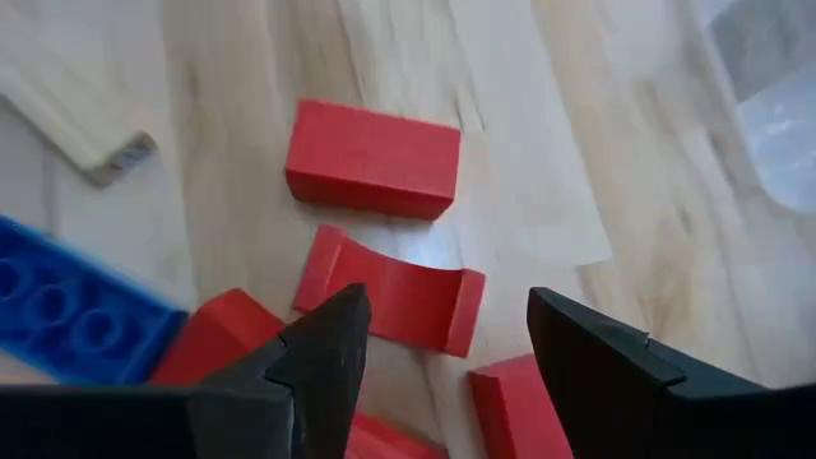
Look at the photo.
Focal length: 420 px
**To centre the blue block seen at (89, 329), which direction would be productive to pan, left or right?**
Left.

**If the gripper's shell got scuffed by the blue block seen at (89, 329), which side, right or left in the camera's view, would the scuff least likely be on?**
Right.

